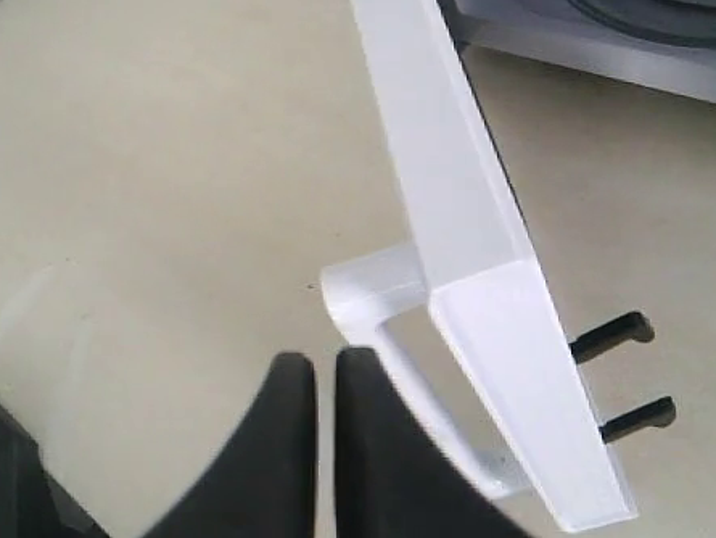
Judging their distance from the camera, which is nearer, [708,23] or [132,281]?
[708,23]

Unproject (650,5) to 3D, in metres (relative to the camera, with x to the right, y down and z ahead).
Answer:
(0.180, -0.162, 0.488)

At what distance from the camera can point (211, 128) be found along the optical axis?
0.679 metres

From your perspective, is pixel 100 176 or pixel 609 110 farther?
pixel 100 176

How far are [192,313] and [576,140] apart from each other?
296 mm

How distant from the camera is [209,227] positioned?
2.023 feet

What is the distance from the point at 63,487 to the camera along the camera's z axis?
541mm

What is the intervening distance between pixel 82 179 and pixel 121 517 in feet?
1.053

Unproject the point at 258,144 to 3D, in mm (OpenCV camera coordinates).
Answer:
(-82, -103, 647)

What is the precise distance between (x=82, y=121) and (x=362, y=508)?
29.26 inches

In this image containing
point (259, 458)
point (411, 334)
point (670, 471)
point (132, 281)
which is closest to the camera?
point (259, 458)

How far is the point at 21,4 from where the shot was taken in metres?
0.921

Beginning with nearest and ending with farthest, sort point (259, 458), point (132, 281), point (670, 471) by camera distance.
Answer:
point (259, 458), point (670, 471), point (132, 281)

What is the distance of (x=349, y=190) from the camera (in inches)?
23.02

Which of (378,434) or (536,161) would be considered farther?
(536,161)

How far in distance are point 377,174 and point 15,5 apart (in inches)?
23.70

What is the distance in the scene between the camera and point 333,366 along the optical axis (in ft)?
0.359

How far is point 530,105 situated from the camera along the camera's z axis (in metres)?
0.566

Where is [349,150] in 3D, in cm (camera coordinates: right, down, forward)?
(-0.6, -9.1, 60.5)

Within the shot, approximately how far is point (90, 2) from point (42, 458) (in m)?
0.535

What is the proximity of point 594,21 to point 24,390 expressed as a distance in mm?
480

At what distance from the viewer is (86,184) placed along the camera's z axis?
70.1 cm

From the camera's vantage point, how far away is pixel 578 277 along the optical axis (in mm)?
487
